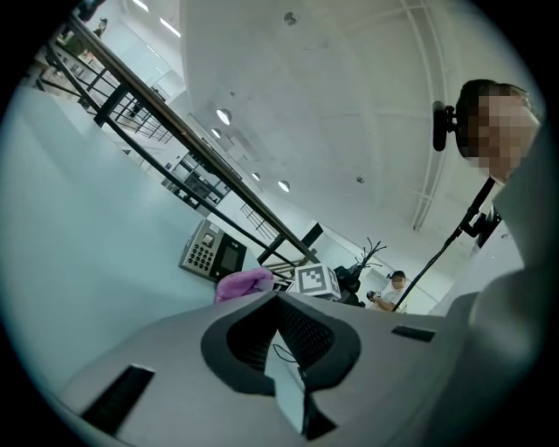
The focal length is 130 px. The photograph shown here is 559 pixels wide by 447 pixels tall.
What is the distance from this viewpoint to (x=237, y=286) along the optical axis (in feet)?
0.951

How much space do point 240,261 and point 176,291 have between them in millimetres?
183

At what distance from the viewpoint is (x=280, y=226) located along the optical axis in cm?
99.8

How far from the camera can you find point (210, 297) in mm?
244

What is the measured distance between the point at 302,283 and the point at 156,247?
1.035 feet

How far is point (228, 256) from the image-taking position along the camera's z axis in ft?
1.063

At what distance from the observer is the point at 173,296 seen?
0.174 metres

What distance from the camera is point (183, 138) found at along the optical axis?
466 millimetres

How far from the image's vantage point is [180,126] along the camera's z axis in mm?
430

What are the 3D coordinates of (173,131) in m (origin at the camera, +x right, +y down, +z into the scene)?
(-0.481, -0.420, 0.429)

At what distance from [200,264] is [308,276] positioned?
0.752 ft

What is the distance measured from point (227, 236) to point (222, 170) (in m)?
0.453

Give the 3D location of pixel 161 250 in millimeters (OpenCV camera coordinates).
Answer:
(-258, 58, 229)

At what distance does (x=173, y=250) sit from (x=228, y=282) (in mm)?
154

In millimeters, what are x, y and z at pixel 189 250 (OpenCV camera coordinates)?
(-193, 57, 248)

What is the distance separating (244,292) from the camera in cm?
29.8

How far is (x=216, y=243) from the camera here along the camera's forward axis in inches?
12.01
